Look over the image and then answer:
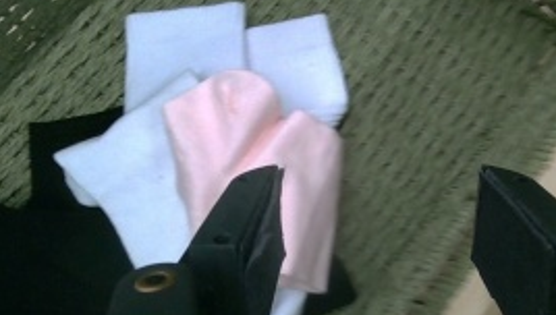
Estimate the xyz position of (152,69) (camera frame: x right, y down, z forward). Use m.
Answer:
(-0.070, -0.050, 0.267)

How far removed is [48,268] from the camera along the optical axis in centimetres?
24.2

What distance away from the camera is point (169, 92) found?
0.798 ft

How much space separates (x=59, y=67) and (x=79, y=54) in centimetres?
1.4

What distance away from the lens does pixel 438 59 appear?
0.27 m

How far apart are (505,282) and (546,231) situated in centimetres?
1.8

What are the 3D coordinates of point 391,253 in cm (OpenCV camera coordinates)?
(6.4, 5.5, 24.8)

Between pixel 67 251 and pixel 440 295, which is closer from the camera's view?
pixel 440 295

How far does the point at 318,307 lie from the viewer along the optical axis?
23.7 centimetres

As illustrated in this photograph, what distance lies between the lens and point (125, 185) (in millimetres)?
241

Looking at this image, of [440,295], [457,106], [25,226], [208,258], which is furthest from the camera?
[457,106]

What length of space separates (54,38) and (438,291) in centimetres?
25.9

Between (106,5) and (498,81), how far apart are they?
24.3cm

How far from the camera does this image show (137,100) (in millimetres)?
262

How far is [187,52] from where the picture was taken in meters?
0.27

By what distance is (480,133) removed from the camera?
0.26m

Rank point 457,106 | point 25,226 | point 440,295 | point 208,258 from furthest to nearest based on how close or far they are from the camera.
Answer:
point 457,106 → point 25,226 → point 440,295 → point 208,258

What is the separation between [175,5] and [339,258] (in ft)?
0.59

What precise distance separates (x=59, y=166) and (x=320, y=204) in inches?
5.64

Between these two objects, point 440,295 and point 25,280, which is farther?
point 25,280

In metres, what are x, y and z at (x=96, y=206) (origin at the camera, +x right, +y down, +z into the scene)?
(-0.094, 0.026, 0.249)

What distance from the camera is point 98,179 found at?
9.52 inches

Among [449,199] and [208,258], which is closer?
[208,258]
